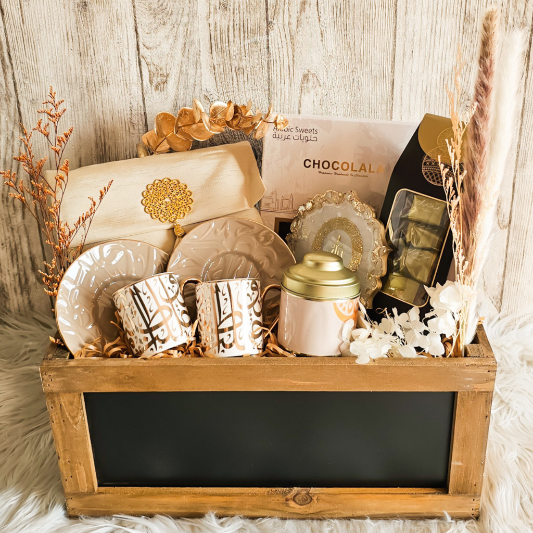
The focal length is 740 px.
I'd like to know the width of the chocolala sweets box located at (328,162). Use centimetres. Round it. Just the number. 18
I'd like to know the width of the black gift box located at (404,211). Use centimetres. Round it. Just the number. 7
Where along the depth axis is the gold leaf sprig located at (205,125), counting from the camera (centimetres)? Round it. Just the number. 75
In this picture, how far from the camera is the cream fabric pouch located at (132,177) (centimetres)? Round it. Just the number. 77
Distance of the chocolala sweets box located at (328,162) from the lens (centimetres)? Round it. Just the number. 80
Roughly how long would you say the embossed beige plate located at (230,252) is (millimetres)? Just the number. 123
